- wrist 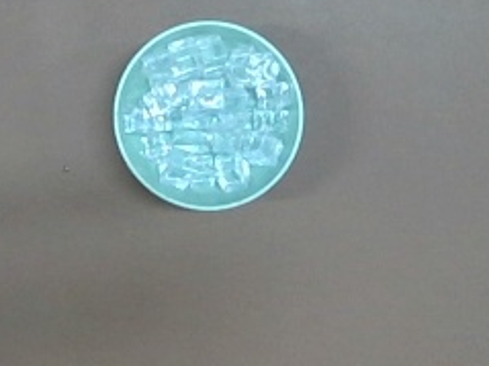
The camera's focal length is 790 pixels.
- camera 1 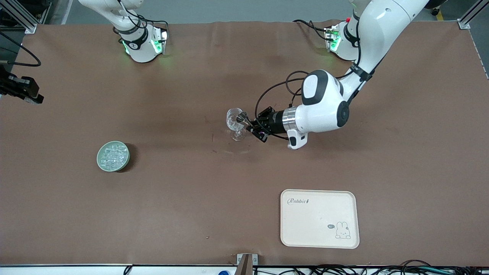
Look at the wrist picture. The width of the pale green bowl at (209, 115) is 13.6 cm.
